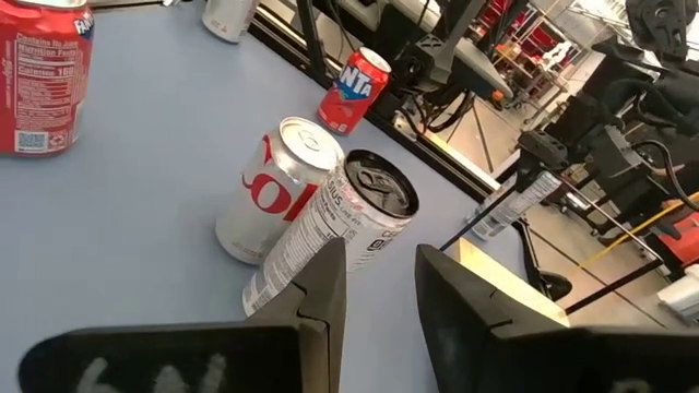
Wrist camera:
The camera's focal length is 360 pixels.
- If a background remover erased everything farther away than the nearer of the red can located at (360, 82) and the Coke can located at (47, 26), would the red can located at (360, 82) survive?
A) yes B) no
- B) no
- If you trim the photo inward from its right edge, which gets cut off first, the red can located at (360, 82) or the Coke can located at (47, 26)?
A) the Coke can B) the red can
- B) the red can
- Is the horizontal gap from the Coke can located at (47, 26) to the left edge bigger than half the image width?
A) yes B) no
- B) no
- If a flash went off at the camera, which object would its light reach last, the Coke can located at (47, 26) or the red can located at (360, 82)?
A) the red can B) the Coke can
- A) the red can
